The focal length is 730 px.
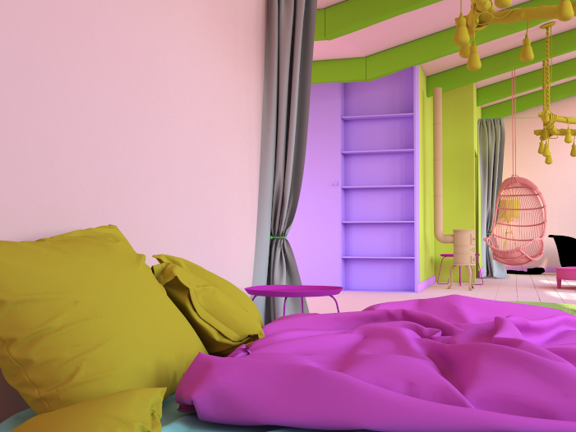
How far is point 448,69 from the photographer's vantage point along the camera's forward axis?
10570 mm

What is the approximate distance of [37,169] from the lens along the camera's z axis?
2770 millimetres

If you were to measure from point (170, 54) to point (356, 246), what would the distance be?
21.0 feet

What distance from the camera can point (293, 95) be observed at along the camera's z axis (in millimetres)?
5184

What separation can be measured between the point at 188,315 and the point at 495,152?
35.0 ft

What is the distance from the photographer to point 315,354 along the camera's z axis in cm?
251

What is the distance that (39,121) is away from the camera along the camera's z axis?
278 centimetres

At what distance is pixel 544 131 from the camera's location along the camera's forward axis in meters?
10.7

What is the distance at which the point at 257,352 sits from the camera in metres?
2.50

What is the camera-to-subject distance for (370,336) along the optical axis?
106 inches

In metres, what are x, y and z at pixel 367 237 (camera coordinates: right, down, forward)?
(1.08, 0.30, 9.89)

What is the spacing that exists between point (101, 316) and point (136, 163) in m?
1.44

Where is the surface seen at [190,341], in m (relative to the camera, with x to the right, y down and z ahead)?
(-0.35, 0.44, 2.58)

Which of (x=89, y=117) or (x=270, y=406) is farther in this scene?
(x=89, y=117)

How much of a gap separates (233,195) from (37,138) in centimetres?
203

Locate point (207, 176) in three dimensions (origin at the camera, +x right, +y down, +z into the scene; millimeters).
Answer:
(-475, -235, 4303)

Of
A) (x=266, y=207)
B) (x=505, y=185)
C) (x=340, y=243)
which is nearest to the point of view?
(x=266, y=207)

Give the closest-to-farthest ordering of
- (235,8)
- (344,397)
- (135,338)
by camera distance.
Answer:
1. (344,397)
2. (135,338)
3. (235,8)

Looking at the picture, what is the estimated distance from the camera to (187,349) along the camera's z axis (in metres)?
2.54

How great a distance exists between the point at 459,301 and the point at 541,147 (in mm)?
8025

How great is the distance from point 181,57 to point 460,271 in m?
7.56

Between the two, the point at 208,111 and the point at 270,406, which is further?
the point at 208,111

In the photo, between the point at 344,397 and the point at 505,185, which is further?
the point at 505,185
